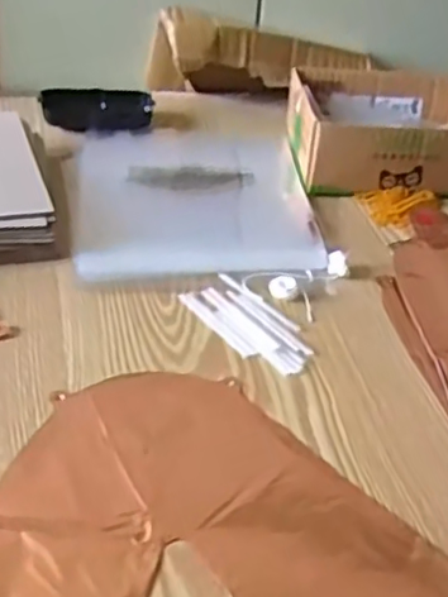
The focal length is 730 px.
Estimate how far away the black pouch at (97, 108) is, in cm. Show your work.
Edges: (41, 108), (153, 108)
True size ≈ 11.3 cm
Apparent size = 153 − 41 = 112 px
Depth = focal length × true size ÷ apparent size = 730 × 11.3 ÷ 112 = 73.7 cm
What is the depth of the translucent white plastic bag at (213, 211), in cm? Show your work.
Edges: (73, 222), (312, 210)
True size ≈ 21.7 cm
Apparent size = √((312 − 73)² + (222 − 210)²) = 239 px
Depth = focal length × true size ÷ apparent size = 730 × 21.7 ÷ 239 = 66.3 cm
